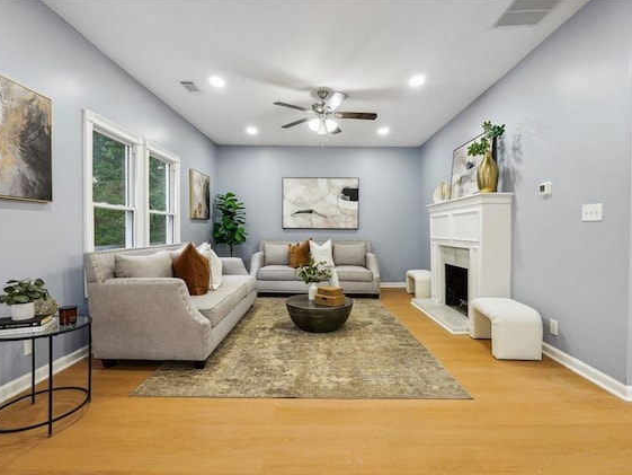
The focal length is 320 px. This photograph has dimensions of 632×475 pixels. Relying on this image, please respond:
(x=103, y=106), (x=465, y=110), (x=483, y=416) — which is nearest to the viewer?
(x=483, y=416)

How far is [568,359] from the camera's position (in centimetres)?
259

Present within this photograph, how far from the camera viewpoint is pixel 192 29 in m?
2.57

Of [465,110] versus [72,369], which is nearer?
[72,369]

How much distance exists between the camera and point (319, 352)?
2.86 m

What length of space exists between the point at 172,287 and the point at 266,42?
7.17ft

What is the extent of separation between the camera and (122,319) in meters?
2.45

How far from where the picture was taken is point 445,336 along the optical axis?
3342mm

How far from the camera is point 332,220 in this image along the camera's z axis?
6.20 metres

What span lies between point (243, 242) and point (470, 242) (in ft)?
12.6

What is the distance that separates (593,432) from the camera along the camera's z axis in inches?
70.2

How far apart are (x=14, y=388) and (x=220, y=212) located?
170 inches

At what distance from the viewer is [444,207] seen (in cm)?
437

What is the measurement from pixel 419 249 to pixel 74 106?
552 centimetres

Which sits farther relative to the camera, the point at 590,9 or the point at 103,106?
the point at 103,106

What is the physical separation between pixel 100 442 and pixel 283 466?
973 mm

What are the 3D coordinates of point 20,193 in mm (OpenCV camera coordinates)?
(-1972, -294, 2083)

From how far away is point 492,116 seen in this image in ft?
11.9

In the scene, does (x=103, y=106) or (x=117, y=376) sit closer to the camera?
(x=117, y=376)

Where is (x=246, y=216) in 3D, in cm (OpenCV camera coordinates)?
(-137, -42, 619)

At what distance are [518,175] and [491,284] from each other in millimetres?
1119

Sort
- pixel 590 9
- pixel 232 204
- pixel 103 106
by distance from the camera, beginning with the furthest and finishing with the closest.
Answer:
pixel 232 204, pixel 103 106, pixel 590 9

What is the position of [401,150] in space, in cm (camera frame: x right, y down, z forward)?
(166, -169, 625)
